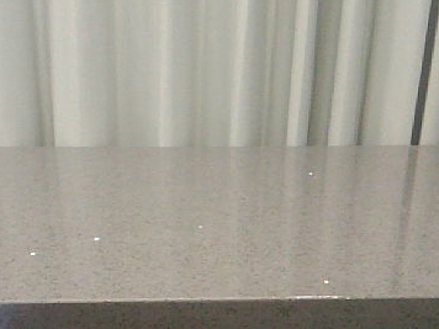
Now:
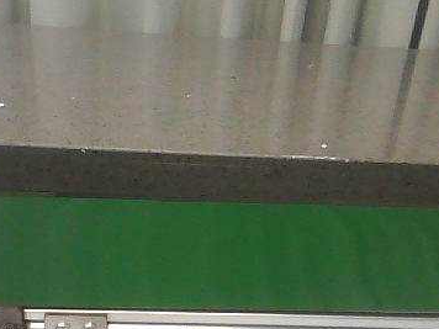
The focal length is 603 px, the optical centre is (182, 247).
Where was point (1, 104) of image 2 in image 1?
[32, 253]
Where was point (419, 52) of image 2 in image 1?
[420, 149]
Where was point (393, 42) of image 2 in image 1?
[395, 137]
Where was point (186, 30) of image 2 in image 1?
[199, 142]
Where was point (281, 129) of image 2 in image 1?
[288, 264]
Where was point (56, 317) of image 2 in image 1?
out of view
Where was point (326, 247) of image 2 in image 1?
out of view
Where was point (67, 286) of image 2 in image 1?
out of view
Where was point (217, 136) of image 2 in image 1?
[228, 276]
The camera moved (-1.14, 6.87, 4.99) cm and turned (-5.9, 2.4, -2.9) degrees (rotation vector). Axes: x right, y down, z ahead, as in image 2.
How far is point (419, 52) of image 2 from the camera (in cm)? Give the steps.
Same point in image 1: (420, 149)
Lens distortion: small
With the camera's turn undone = (420, 149) rotated by (5.9, -2.4, 2.9) degrees = (402, 98)
Shift in y = 98 - 52 = 46 px
Pixels from centre = 98 - 247 = -149 px
Depth = (focal length · move down - pixels from centre · move ahead) / shift = (603 · 6.87 - (-149) · 4.99) / 46 = (4142.61 - (-743.51)) / 46 = 4886.12 / 46 = 106.2 cm
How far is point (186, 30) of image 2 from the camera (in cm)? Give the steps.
Same point in image 1: (199, 142)
Lens distortion: small
With the camera's turn undone = (199, 142) rotated by (5.9, -2.4, 2.9) degrees = (181, 77)
Shift in y = 77 - 30 = 47 px
Pixels from centre = 77 - 247 = -170 px
Depth = (focal length · move down - pixels from centre · move ahead) / shift = (603 · 6.87 - (-170) · 4.99) / 47 = (4142.61 - (-848.3)) / 47 = 4990.91 / 47 = 106.2 cm
